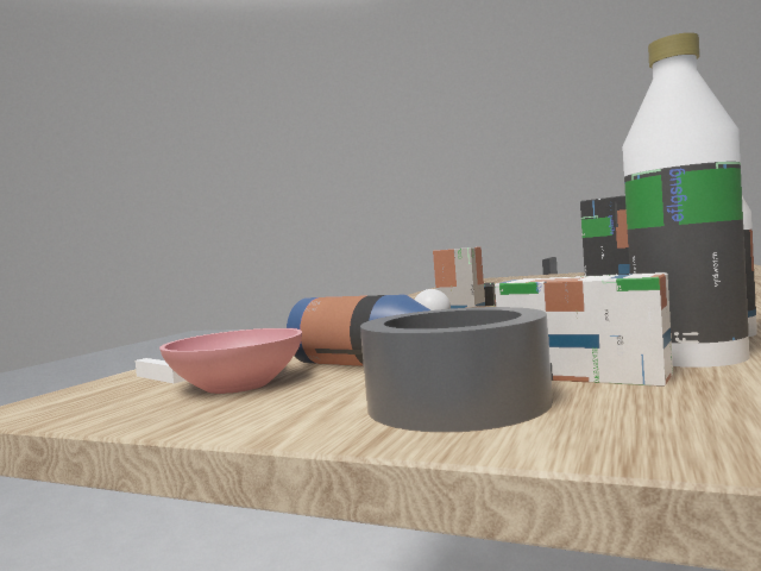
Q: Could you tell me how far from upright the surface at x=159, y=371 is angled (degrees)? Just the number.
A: 1
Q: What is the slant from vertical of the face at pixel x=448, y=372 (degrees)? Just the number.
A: 0
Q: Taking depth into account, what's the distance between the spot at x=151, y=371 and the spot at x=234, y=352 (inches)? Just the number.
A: 5.6
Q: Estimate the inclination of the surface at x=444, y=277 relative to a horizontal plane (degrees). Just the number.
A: 90
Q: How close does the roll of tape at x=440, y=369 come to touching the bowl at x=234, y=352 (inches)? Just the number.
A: 3.0
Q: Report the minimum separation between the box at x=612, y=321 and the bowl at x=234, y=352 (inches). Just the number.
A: 5.5
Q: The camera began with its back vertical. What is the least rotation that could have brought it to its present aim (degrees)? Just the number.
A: 3
